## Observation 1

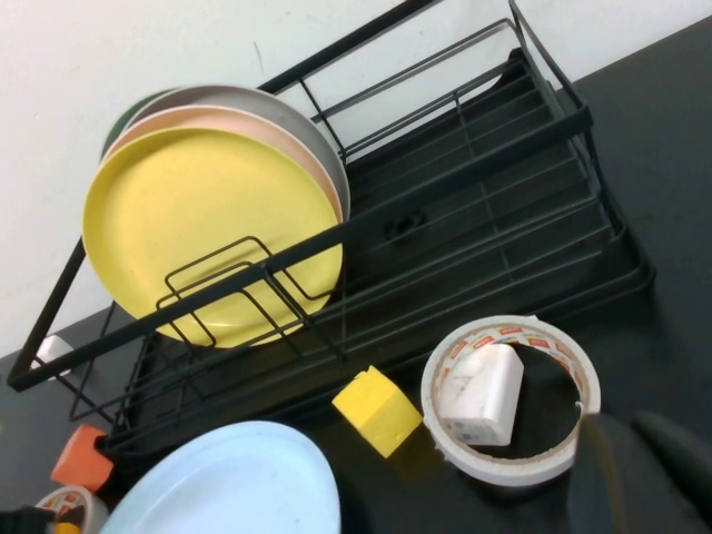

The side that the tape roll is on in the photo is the right.
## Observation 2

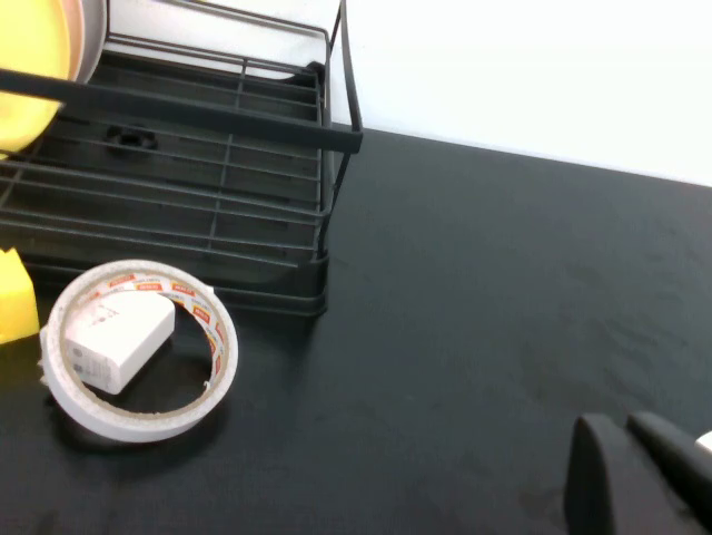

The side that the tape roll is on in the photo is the left.
